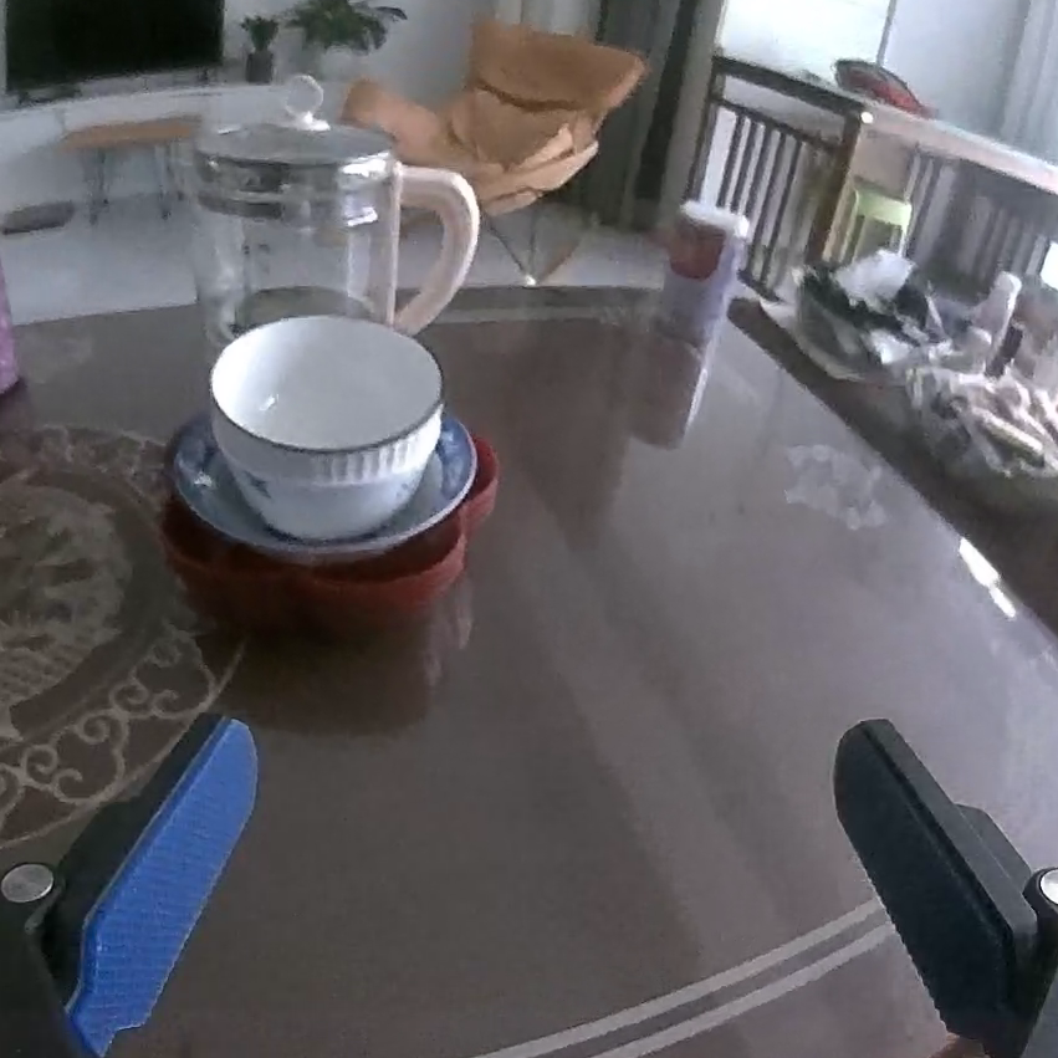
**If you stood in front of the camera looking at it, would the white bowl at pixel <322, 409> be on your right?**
Yes

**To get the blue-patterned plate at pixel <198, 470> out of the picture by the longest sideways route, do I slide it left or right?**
Right

